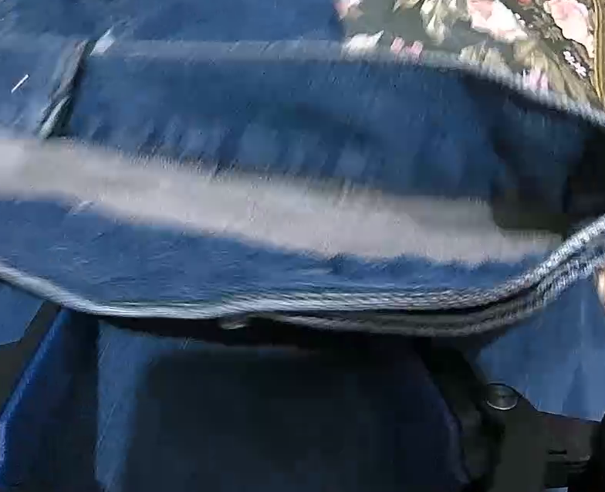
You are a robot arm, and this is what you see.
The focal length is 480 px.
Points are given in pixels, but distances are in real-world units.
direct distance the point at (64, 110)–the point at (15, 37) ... 54 mm
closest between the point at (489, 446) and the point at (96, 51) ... the point at (489, 446)
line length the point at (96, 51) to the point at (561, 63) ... 218 mm
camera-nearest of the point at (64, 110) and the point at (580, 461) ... the point at (580, 461)
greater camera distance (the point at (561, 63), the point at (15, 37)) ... the point at (561, 63)
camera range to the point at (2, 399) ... 68 mm
